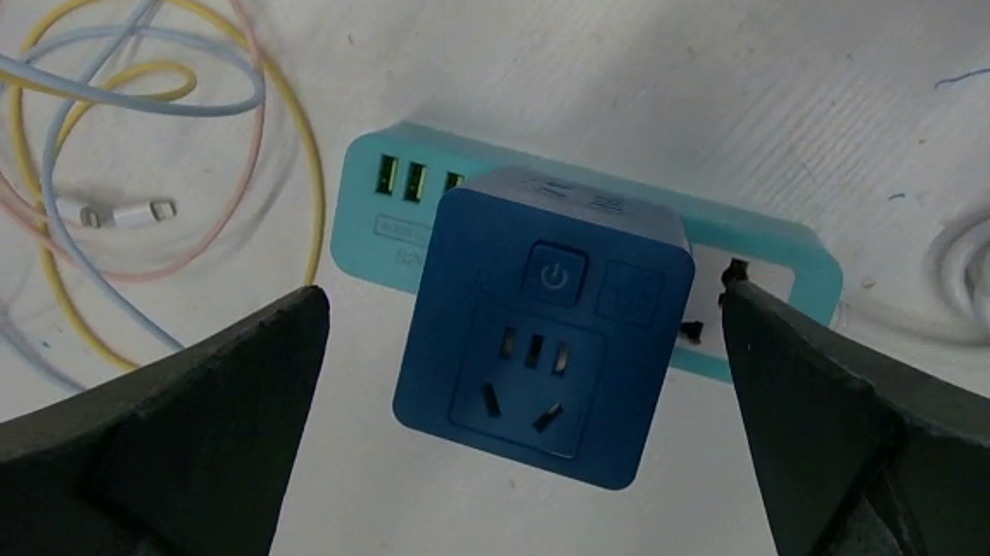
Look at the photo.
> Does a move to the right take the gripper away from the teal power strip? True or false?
true
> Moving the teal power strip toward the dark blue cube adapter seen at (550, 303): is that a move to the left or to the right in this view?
right
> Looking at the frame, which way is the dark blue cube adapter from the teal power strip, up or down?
down
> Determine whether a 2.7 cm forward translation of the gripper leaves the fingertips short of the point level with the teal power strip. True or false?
true
